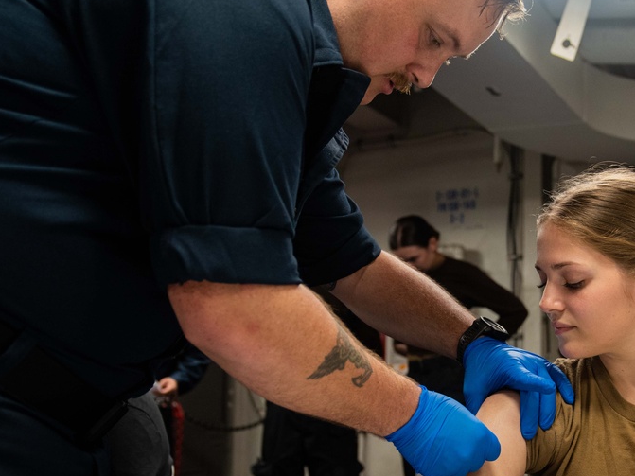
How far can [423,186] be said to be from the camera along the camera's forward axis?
5.17 metres

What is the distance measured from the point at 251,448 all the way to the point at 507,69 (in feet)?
10.8

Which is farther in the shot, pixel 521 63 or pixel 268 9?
pixel 521 63

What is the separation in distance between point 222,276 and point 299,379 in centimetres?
15

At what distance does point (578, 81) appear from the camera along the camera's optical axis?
3984 millimetres

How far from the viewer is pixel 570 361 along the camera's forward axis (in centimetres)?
150

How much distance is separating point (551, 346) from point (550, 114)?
1.49 metres

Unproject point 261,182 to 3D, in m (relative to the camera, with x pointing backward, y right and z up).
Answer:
(-0.73, -0.05, 0.05)

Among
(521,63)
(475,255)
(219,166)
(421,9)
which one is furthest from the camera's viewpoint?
(475,255)

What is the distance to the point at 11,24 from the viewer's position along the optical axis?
83cm

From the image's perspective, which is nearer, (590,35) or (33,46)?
(33,46)

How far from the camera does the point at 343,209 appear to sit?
1309 mm

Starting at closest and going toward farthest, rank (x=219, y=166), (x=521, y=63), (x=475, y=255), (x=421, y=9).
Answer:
(x=219, y=166) < (x=421, y=9) < (x=521, y=63) < (x=475, y=255)

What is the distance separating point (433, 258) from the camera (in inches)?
151

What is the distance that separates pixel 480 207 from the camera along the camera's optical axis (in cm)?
492

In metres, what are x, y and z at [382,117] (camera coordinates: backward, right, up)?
(-5.04, 0.43, 0.80)

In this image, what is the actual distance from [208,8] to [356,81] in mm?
234

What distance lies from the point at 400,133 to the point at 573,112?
1628 millimetres

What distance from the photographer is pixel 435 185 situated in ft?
16.8

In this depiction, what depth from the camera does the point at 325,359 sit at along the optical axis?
80cm

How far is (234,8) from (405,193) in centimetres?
454

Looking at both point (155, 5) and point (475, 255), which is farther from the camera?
point (475, 255)

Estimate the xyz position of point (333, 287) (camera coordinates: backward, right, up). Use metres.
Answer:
(-1.44, 0.03, -0.09)
